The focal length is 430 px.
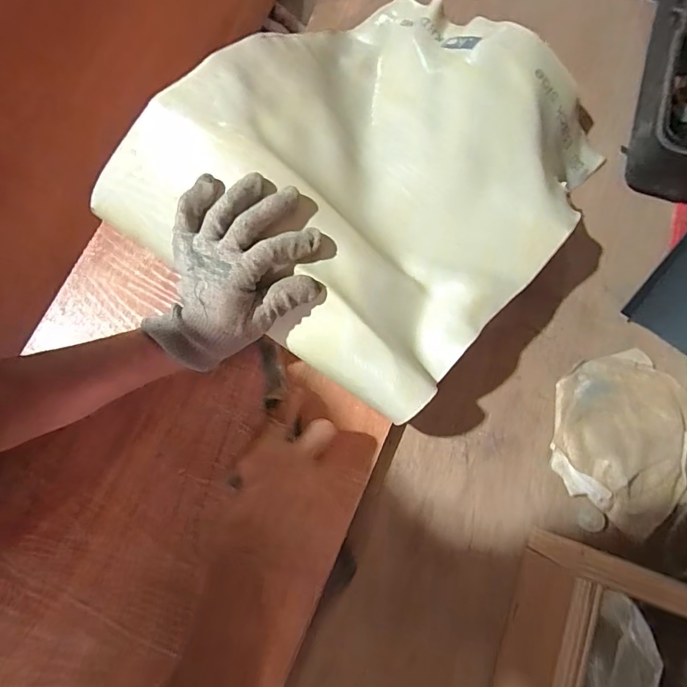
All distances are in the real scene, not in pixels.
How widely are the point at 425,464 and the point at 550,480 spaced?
120 mm

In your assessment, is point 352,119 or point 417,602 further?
point 352,119

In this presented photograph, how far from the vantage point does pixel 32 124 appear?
86.9 centimetres

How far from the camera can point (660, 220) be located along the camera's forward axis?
465 mm

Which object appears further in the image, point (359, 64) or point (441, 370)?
point (359, 64)

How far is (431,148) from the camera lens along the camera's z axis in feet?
1.440

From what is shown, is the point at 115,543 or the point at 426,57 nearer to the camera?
the point at 115,543

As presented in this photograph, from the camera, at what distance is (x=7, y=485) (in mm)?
399

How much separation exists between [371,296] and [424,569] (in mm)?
259

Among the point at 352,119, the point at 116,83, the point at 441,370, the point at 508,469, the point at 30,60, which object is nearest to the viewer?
the point at 441,370

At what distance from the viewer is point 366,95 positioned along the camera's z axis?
487 millimetres

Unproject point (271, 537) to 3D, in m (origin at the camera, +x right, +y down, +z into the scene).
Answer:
(-0.053, 0.143, 0.320)

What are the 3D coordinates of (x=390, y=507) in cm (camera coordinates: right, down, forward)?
(4.5, 15.9, 41.7)

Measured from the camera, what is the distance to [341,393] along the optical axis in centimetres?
42.6

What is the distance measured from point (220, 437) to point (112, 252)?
229 millimetres

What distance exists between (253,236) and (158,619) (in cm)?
34.0

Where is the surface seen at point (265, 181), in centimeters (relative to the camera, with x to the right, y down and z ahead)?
(-6.9, -14.4, 38.2)

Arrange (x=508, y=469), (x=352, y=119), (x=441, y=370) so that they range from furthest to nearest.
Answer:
(x=352, y=119)
(x=508, y=469)
(x=441, y=370)

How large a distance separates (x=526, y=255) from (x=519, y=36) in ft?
0.822

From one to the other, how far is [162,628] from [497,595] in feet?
0.980

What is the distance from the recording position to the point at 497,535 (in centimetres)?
40.5

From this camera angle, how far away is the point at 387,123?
1.532 ft

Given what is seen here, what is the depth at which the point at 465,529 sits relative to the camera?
0.408 meters
